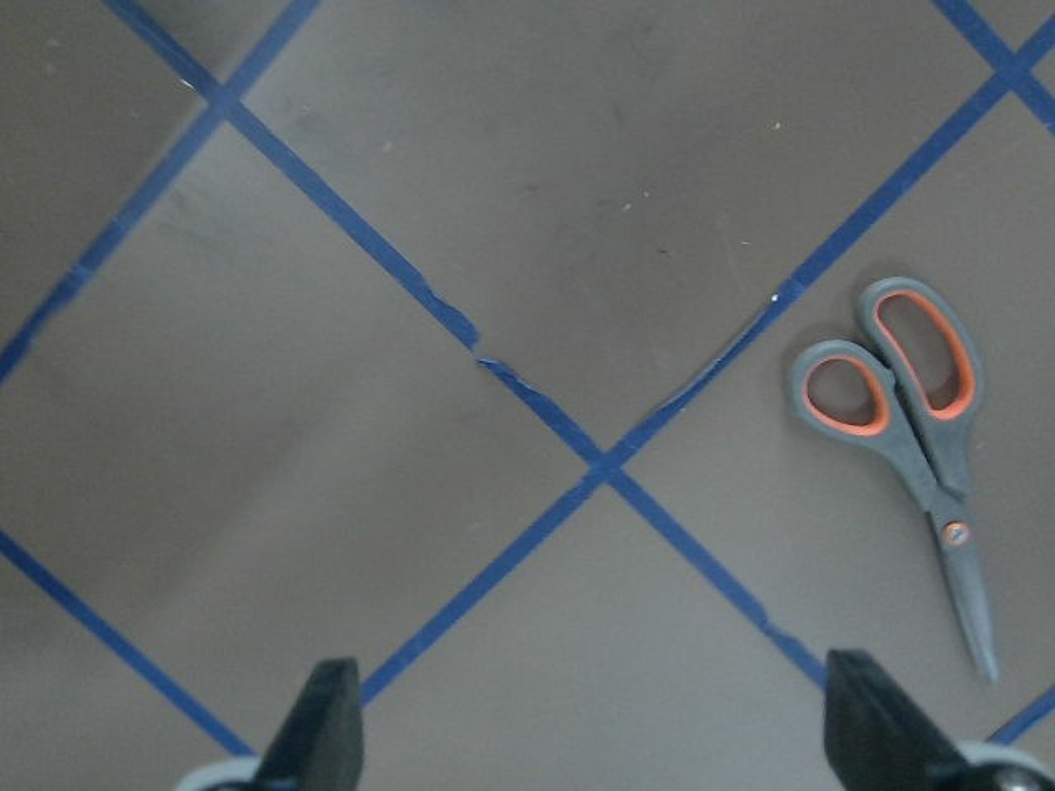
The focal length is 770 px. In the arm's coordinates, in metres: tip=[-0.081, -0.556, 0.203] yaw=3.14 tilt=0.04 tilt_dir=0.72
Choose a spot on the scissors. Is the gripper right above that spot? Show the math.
Scissors: pixel (920, 435)
Going straight down, the gripper lands at: (573, 465)
Error right in the image ≈ 0.154 m
Error up in the image ≈ 0.013 m
Image right, in the arm's axes = (cos(yaw), sin(yaw)) = (cos(3.14), sin(3.14)) = (-1.000, 0.002)
Image up, in the arm's axes = (-sin(yaw), cos(yaw)) = (-0.002, -1.000)
Move = error right × image right + error up × image up = 0.154 × (-1.000, 0.002) + 0.013 × (-0.002, -1.000) = (-0.154, -0.013) m
Goal = tip + move = (-0.081, -0.556) + (-0.154, -0.013) = (-0.235, -0.569) m
Distance to move = √((-0.154)² + (-0.013)²) = 0.155 m
Lined up (within 0.02 m)? 0.155 ≥ 0.02, so no
